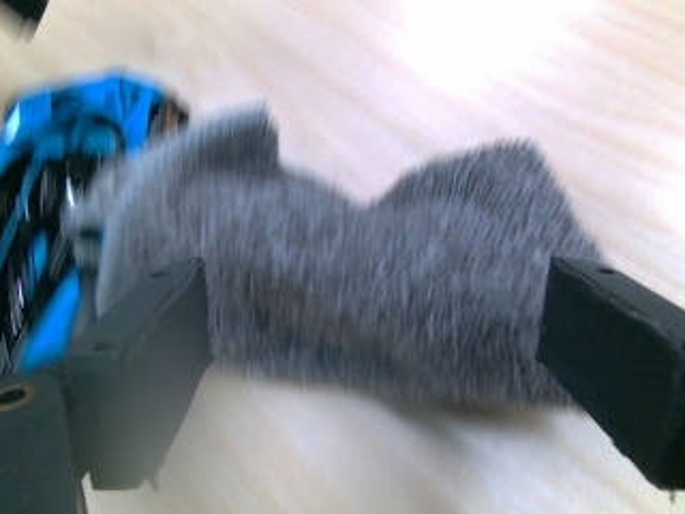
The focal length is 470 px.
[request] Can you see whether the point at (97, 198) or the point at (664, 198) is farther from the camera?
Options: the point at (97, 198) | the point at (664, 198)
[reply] the point at (664, 198)
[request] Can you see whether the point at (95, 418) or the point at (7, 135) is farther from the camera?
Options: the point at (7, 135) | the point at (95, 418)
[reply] the point at (7, 135)
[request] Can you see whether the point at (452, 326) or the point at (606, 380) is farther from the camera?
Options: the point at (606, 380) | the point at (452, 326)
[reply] the point at (452, 326)
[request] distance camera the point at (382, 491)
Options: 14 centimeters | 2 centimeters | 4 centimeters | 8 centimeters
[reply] 14 centimeters
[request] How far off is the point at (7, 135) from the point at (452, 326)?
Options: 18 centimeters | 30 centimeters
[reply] 18 centimeters
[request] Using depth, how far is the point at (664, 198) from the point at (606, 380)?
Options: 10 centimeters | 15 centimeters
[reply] 15 centimeters
